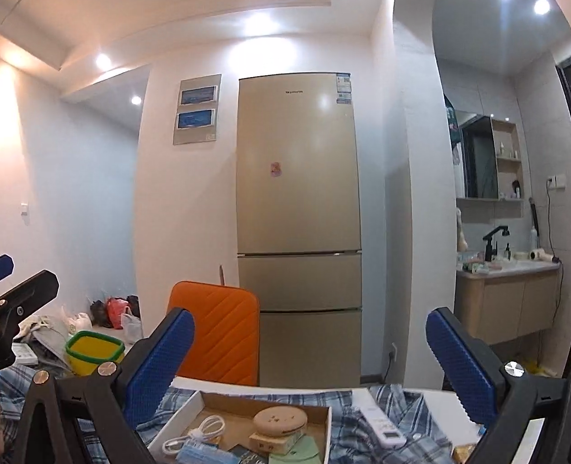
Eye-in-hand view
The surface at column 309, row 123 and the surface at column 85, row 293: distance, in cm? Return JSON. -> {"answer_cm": 296}
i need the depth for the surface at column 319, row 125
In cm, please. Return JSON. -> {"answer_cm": 112}
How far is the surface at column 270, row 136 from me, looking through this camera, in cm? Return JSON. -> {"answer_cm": 114}
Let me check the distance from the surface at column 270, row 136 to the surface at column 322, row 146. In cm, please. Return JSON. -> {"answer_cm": 23}
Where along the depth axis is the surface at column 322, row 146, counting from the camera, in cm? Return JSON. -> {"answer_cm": 112}
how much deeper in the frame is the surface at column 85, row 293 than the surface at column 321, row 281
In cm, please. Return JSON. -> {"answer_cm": 136}
